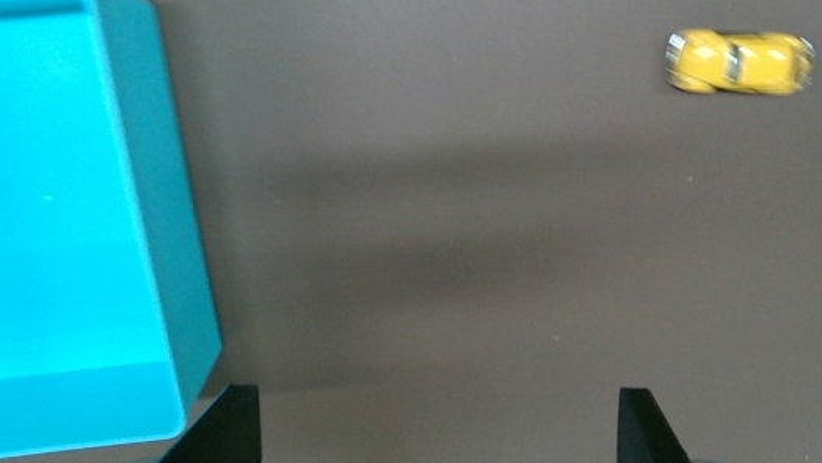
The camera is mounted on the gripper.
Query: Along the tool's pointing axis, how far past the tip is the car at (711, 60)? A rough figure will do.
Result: 31 centimeters
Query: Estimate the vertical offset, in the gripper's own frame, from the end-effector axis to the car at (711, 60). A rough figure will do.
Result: 12 centimeters up
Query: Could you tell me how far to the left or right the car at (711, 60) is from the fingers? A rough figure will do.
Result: 19 centimeters to the right
